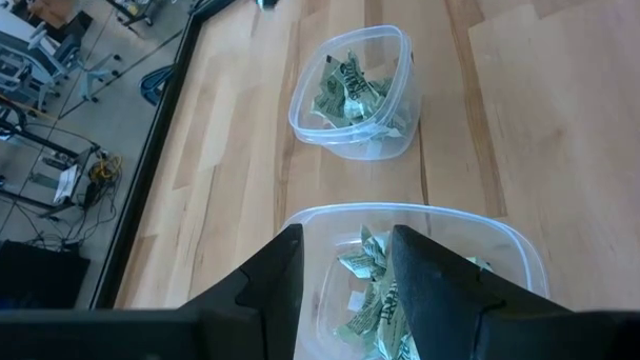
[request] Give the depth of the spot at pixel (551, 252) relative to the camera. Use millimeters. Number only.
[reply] 172
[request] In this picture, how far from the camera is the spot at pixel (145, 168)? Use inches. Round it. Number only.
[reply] 18
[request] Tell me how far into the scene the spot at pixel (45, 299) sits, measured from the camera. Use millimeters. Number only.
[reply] 2026
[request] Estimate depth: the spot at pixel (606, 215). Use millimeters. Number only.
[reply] 165
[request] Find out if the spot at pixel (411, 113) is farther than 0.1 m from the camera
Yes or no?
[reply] Yes
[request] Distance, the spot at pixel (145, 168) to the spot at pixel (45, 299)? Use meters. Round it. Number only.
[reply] 2.25
